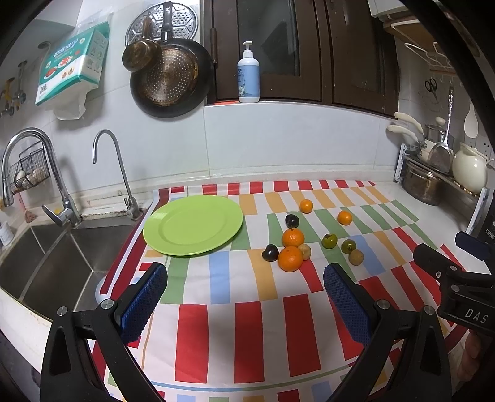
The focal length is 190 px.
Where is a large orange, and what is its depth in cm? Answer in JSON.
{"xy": [291, 256], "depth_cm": 27.8}
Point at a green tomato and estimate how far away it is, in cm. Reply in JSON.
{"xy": [329, 242], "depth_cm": 31.5}
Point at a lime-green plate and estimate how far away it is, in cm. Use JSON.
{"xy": [191, 225], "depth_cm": 40.0}
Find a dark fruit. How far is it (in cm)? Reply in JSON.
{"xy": [270, 254], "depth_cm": 30.1}
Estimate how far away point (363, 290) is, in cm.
7.3
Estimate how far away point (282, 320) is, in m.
0.215
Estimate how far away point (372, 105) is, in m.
0.516
